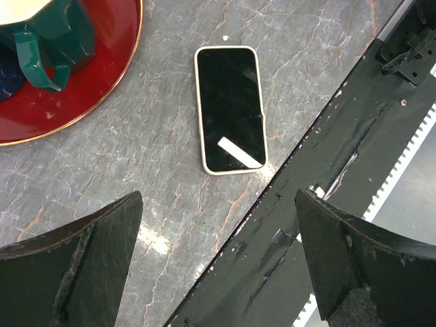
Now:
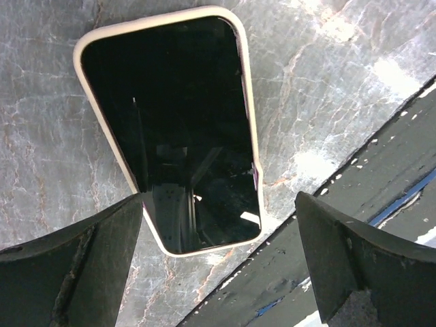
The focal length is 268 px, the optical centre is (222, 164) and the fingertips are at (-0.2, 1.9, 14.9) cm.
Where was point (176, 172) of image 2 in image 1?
[223, 109]
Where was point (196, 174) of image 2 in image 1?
[232, 113]
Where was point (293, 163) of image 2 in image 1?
[281, 124]
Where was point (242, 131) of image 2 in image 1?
[255, 93]
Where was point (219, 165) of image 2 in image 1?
[244, 109]
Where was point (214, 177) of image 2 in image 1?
[240, 115]
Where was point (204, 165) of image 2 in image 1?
[236, 108]
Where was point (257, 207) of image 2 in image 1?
[263, 141]
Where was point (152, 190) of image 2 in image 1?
[209, 118]
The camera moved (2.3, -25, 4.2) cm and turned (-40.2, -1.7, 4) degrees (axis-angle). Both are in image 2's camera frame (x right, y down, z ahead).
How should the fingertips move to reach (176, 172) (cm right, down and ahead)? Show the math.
In image 1: (223, 109)
Lens distortion: small
Without the rotation = (223, 109) rotated by (40.2, 1.7, -4) degrees = (219, -177)
Disparity in y = -177 − 172 = -349 px
Pixels from centre = -177 − 164 = -341 px
Depth = (focal length × move down − pixels from centre × move ahead) / disparity = (268 × (-25) − (-341) × 4.2) / (-349) = (-6700 − (-1432.2)) / (-349) = -5267.8 / (-349) = 15.1 cm
Right of the camera = (x − centre x) × depth / focal length = (176 − 222) × 15.1 / 268 = -2.6 cm
Down from the camera = (y − centre y) × depth / focal length = (172 − 164) × 15.1 / 268 = 0.5 cm
From the fingertips = (right, down, depth) − fingertips = (-2.6, 0.5, 15.1) − (-0.2, 1.9, 14.9) = (-2.4, -1.4, 0.2) cm
Is that point where the fingertips would close? maybe
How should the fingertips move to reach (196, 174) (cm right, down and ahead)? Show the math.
In image 1: (232, 113)
Lens distortion: small
Without the rotation = (232, 113) rotated by (40.2, 1.7, -4) degrees = (233, -168)
Disparity in y = -168 − 174 = -342 px
Pixels from centre = -168 − 164 = -332 px
Depth = (focal length × move down − pixels from centre × move ahead) / disparity = (268 × (-25) − (-332) × 4.2) / (-342) = (-6700 − (-1394.4)) / (-342) = -5305.6 / (-342) = 15.5 cm
Right of the camera = (x − centre x) × depth / focal length = (196 − 222) × 15.5 / 268 = -1.5 cm
Down from the camera = (y − centre y) × depth / focal length = (174 − 164) × 15.5 / 268 = 0.6 cm
From the fingertips = (right, down, depth) − fingertips = (-1.5, 0.6, 15.5) − (-0.2, 1.9, 14.9) = (-1.3, -1.3, 0.6) cm
Is that point where the fingertips would close? maybe
